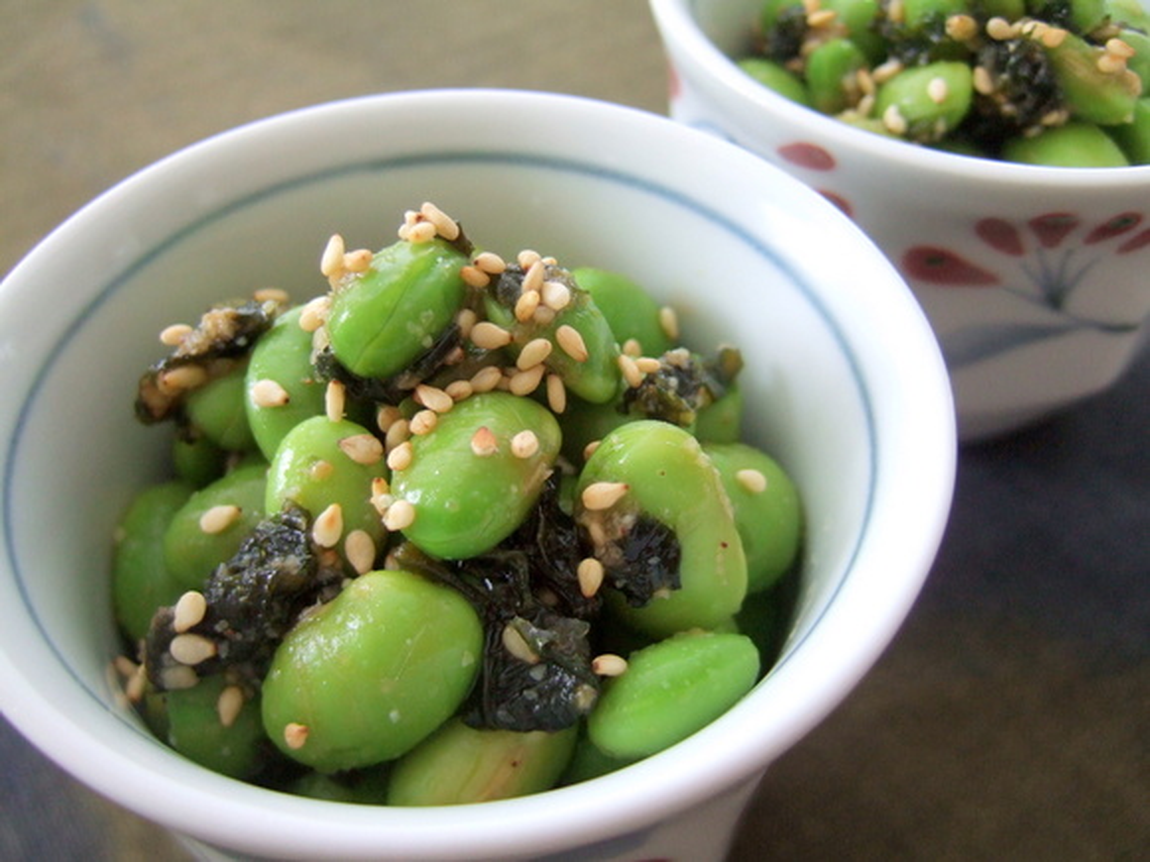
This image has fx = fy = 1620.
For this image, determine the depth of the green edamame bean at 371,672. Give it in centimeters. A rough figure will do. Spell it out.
eleven centimetres
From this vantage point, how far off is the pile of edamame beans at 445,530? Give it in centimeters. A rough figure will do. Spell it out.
eleven centimetres
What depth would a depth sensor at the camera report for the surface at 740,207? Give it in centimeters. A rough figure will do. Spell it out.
thirteen centimetres
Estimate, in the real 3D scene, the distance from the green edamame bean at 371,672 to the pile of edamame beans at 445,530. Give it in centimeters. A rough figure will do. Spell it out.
one centimetre
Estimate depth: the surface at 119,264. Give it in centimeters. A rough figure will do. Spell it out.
thirteen centimetres
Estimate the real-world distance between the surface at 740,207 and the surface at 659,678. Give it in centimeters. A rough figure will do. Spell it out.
four centimetres
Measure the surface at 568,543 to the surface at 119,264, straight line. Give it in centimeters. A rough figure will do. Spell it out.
four centimetres
